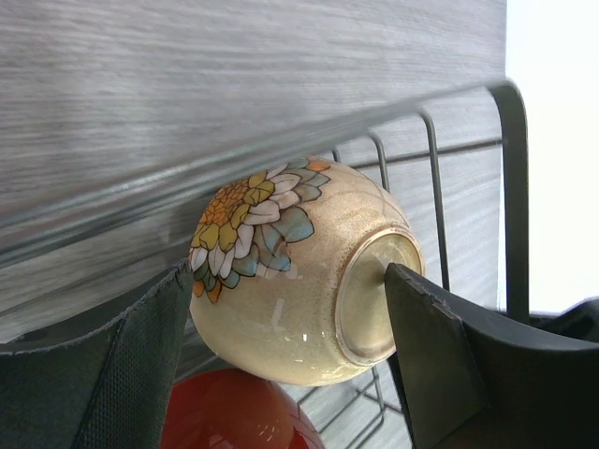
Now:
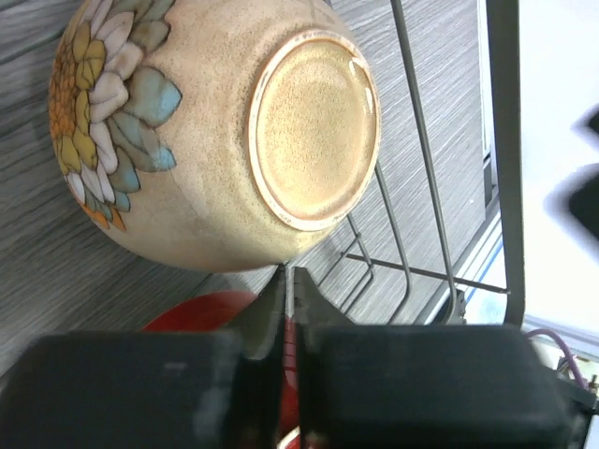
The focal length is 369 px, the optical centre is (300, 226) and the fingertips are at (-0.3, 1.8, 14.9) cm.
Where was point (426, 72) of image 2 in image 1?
[454, 257]
